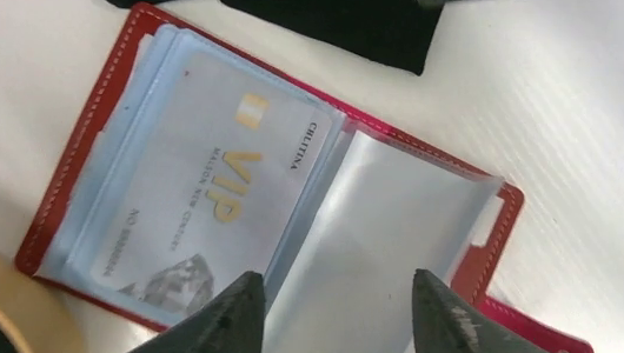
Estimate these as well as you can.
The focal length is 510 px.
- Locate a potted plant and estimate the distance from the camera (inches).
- The camera can't see the potted plant from here.
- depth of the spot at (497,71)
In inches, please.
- I'd estimate 7.8 inches.
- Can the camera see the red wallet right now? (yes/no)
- Yes.
